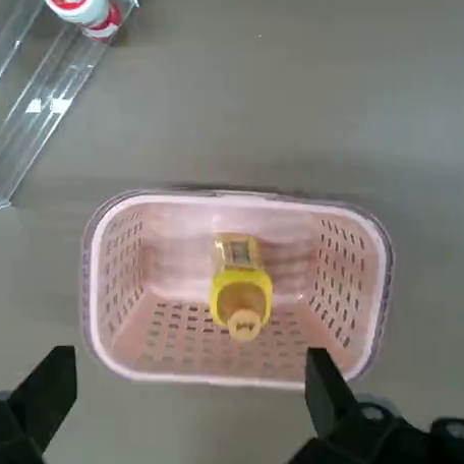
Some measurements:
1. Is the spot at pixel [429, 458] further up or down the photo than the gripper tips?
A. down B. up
A. down
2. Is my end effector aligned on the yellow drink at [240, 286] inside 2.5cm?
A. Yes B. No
B. No
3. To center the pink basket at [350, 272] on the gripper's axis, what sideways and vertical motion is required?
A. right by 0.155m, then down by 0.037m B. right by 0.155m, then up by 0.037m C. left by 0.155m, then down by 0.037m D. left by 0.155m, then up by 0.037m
A. right by 0.155m, then down by 0.037m
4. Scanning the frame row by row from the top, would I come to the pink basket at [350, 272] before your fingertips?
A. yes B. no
A. yes
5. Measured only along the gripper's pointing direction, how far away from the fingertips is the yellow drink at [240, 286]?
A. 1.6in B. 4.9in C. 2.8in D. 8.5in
D. 8.5in
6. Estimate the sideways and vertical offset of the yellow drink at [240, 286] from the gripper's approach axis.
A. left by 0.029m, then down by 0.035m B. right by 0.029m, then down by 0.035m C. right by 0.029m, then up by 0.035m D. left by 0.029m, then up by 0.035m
B. right by 0.029m, then down by 0.035m
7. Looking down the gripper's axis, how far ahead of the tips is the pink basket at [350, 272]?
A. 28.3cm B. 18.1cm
A. 28.3cm
